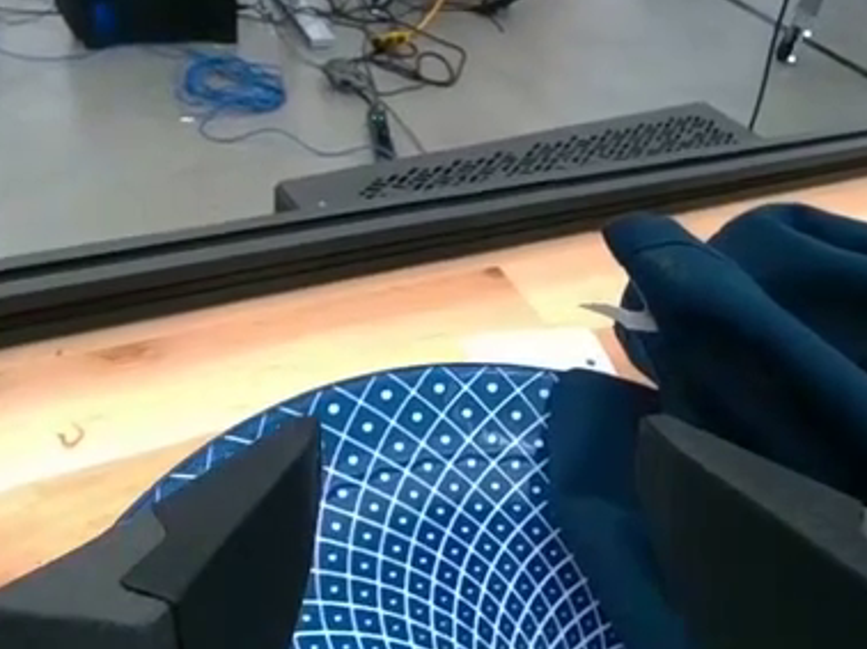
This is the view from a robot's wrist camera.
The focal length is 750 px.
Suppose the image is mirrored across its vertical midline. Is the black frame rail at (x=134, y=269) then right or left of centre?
right
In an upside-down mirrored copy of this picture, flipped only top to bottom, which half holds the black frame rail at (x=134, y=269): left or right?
left
